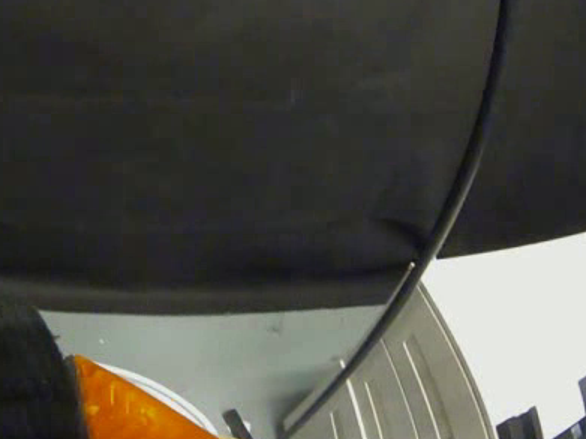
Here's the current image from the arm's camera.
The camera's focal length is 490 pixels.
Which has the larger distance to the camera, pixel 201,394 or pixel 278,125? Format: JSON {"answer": "pixel 201,394"}
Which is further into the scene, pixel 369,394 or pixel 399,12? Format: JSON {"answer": "pixel 399,12"}
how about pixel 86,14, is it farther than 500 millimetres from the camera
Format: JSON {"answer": true}
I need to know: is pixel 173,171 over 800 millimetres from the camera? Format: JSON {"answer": true}
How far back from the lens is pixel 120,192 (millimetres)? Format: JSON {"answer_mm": 1034}
